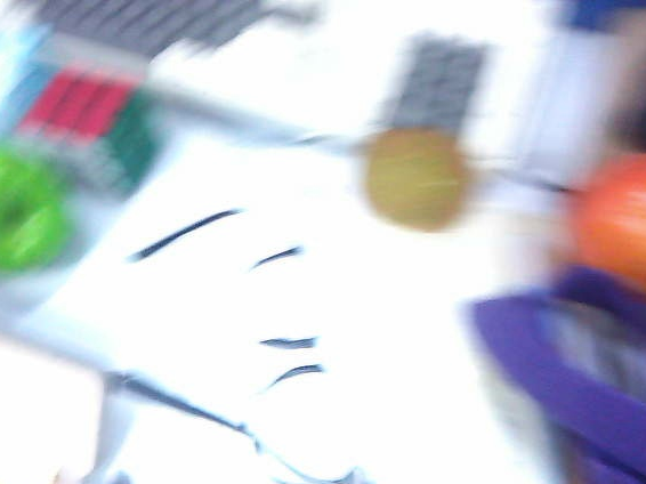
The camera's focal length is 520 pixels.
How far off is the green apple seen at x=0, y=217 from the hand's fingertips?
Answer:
0.26 m
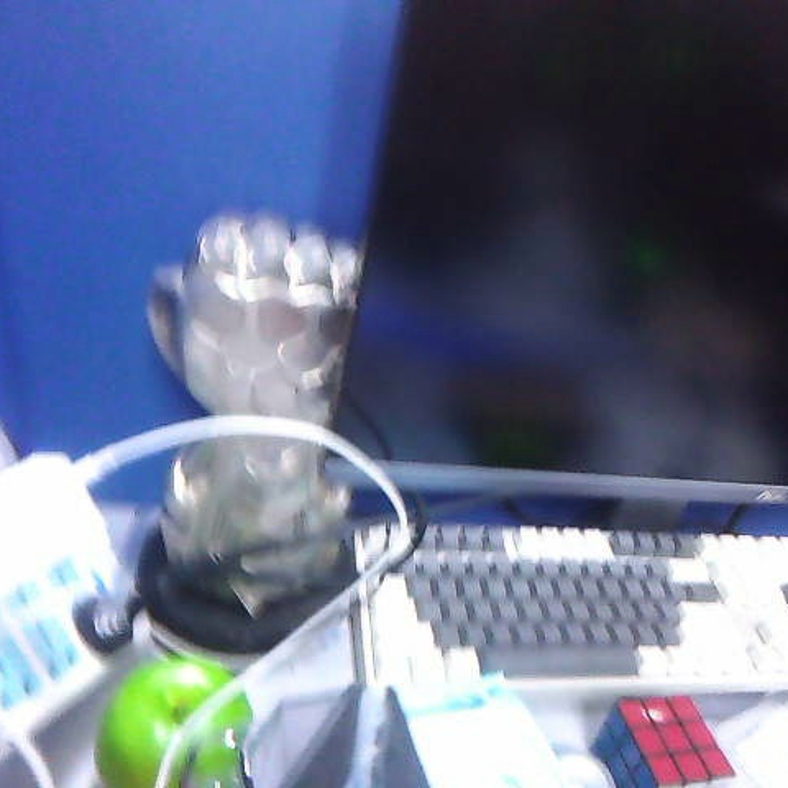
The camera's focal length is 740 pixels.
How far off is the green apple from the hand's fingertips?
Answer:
0.36 m
